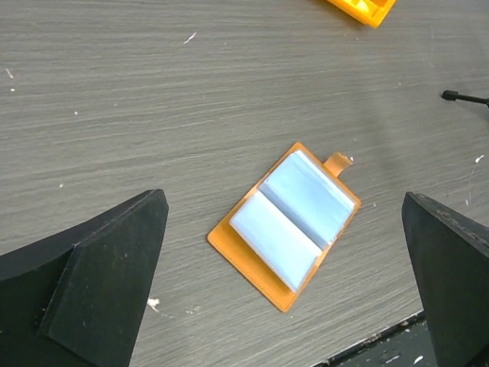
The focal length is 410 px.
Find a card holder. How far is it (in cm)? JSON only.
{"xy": [242, 219], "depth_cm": 38.6}
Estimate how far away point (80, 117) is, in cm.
38.3
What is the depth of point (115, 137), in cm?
38.9
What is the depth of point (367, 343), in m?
0.411
